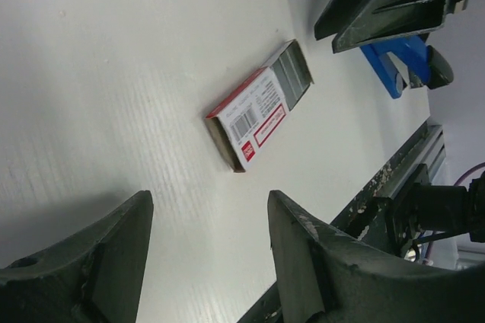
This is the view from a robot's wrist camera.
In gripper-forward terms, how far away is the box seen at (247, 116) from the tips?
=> Along the tool axis, the box seen at (247, 116) sits beyond the tool tip by 65 mm.
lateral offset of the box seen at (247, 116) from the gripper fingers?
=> Taken left-right from the claw, the box seen at (247, 116) is located 23 mm right.
